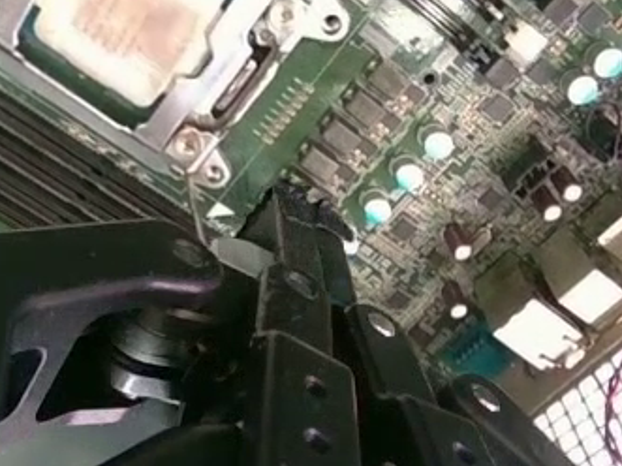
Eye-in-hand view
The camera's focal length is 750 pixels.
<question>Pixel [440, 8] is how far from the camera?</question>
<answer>8.1 inches</answer>
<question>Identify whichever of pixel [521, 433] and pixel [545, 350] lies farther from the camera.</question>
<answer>Pixel [545, 350]</answer>
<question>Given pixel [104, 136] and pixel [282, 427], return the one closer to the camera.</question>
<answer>Pixel [282, 427]</answer>
